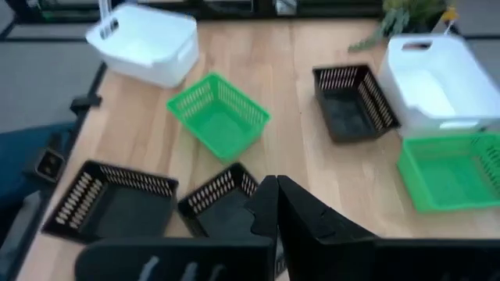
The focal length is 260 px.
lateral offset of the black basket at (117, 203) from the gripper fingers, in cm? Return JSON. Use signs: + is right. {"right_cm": -21.5}
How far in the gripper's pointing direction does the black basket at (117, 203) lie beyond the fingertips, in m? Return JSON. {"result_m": 0.234}
